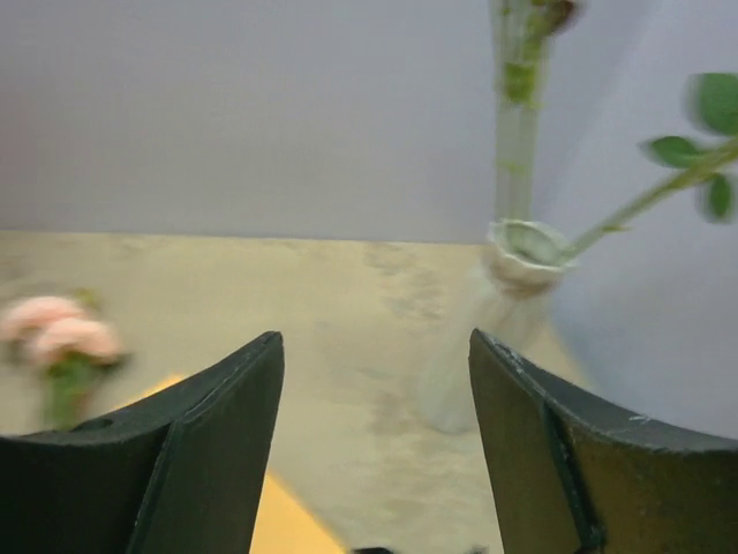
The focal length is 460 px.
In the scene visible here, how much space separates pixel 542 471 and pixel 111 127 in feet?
2.033

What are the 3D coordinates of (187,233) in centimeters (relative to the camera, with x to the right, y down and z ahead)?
(-27.9, -7.4, 66.0)

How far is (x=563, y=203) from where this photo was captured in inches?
29.85

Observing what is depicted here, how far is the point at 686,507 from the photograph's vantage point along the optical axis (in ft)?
0.159

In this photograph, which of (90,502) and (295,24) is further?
(295,24)

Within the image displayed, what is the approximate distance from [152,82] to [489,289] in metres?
0.443

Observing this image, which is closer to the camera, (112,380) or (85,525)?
(85,525)

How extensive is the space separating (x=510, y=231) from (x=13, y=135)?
572mm

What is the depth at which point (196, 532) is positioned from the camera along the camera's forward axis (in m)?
0.079

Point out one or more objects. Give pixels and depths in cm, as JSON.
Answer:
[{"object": "vase", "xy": [525, 247], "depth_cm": 40.5}]

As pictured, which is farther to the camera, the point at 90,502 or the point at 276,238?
the point at 276,238

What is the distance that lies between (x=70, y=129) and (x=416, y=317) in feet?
1.583

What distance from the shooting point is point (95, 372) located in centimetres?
45.6

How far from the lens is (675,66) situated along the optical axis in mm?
559

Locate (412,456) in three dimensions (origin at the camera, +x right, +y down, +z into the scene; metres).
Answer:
(0.035, 0.177, 0.465)

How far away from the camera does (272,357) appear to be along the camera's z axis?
5.23 inches

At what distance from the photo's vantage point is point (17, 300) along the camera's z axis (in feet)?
1.644

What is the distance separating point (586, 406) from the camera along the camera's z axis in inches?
3.22
